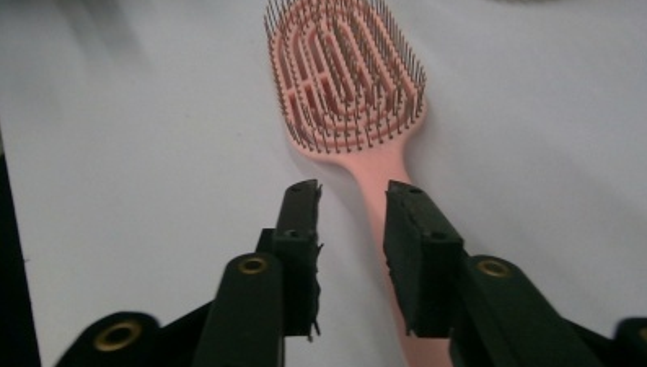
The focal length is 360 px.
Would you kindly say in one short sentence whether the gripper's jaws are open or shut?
The gripper's jaws are open, with a gap between them.
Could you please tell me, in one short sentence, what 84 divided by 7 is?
84 divided by 7 is 12.
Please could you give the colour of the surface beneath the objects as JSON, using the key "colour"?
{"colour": "white"}
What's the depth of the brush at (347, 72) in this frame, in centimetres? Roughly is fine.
19 cm
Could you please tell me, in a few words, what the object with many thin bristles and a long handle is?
A hairbrush
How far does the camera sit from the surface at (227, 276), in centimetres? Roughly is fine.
7 cm
